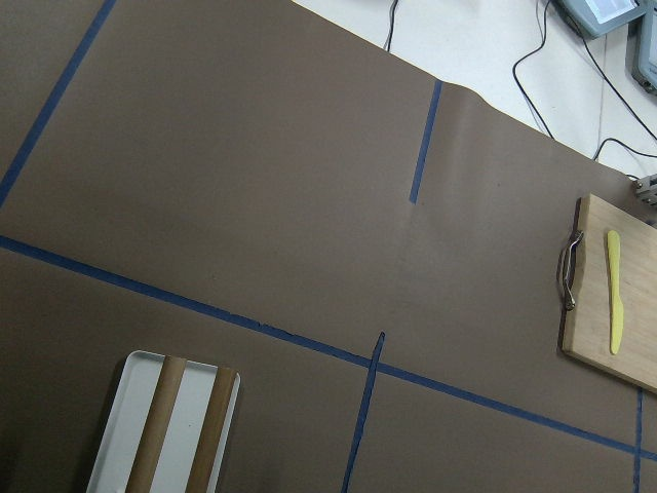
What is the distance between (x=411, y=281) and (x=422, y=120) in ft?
0.722

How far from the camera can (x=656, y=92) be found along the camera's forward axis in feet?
3.345

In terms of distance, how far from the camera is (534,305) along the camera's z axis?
2.048ft

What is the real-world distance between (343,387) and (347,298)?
96mm

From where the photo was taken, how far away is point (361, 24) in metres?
0.766

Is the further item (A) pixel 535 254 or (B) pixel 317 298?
(A) pixel 535 254

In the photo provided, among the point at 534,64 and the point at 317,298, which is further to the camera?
the point at 534,64

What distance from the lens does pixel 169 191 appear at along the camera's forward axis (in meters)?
0.491

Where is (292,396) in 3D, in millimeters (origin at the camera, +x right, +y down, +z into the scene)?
(-38, 150, 486)

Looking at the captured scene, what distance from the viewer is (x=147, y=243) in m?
0.471

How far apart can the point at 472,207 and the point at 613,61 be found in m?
0.642

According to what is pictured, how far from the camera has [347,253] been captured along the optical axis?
546 mm

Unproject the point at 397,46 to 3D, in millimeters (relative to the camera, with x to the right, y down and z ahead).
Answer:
(113, -332, 783)

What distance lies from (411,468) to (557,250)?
1.183 ft

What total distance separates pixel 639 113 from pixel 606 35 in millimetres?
184

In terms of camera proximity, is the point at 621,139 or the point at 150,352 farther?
the point at 621,139

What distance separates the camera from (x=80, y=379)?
0.423 m

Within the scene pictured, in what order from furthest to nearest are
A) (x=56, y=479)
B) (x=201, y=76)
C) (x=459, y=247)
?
(x=459, y=247), (x=201, y=76), (x=56, y=479)

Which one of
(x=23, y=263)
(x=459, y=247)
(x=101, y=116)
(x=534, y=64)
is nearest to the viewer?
(x=23, y=263)

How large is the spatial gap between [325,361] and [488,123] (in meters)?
0.407

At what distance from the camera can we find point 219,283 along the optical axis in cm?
48.7

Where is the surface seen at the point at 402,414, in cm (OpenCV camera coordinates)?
(8.1, 18.1, 52.4)

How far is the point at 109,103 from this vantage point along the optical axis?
490 mm
